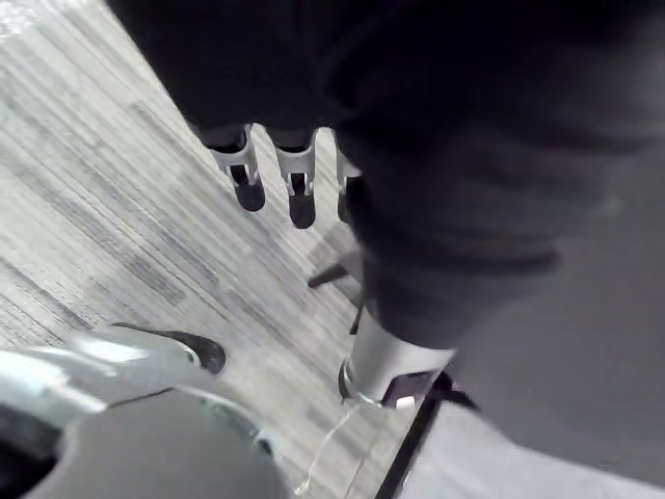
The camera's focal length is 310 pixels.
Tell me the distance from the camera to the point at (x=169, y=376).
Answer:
239mm, roughly.
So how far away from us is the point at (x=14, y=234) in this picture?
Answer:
Depth: 459mm.
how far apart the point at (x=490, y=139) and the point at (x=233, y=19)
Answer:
Roughly 50mm in a straight line.
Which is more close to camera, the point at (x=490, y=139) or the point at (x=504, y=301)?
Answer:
The point at (x=490, y=139) is closer.
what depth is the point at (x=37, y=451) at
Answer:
Around 114mm.
